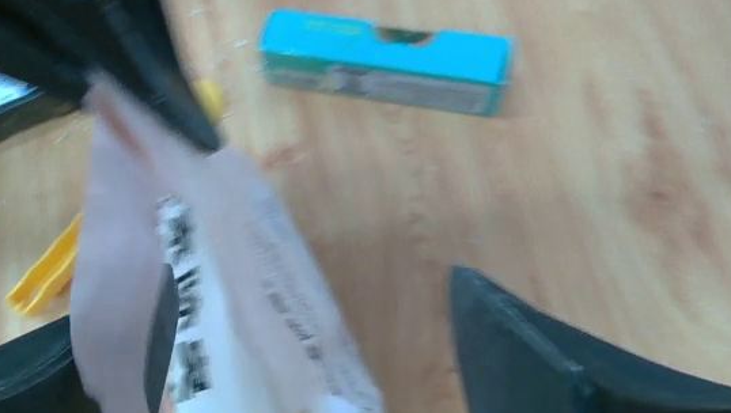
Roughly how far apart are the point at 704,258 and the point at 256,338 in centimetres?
35.9

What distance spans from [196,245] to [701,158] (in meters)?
0.408

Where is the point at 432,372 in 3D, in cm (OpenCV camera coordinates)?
(4.5, 11.5, 40.7)

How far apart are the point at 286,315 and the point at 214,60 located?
0.339 metres

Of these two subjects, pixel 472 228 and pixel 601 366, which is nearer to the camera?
pixel 601 366

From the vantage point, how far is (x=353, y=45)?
0.441 metres

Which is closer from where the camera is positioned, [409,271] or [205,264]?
[205,264]

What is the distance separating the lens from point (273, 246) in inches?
9.02

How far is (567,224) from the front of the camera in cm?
44.1

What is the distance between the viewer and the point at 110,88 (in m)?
0.153

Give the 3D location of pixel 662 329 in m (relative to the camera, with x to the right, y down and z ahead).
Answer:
(0.202, 0.084, 0.415)

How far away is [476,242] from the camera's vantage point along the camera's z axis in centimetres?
43.8

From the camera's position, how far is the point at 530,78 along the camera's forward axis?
483 millimetres

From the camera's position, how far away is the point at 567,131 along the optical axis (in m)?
0.466

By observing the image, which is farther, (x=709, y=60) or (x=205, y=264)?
(x=709, y=60)

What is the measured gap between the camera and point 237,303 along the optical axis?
0.196m

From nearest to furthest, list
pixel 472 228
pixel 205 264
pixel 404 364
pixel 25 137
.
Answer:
pixel 205 264 → pixel 404 364 → pixel 472 228 → pixel 25 137

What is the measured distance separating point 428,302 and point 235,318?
0.248 m

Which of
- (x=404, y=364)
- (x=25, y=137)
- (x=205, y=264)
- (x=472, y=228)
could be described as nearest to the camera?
(x=205, y=264)

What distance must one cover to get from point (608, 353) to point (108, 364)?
0.083 metres

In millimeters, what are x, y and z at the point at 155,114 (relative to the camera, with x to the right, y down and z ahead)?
(-63, -27, 169)

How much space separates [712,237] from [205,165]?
1.271ft

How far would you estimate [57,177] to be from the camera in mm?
461
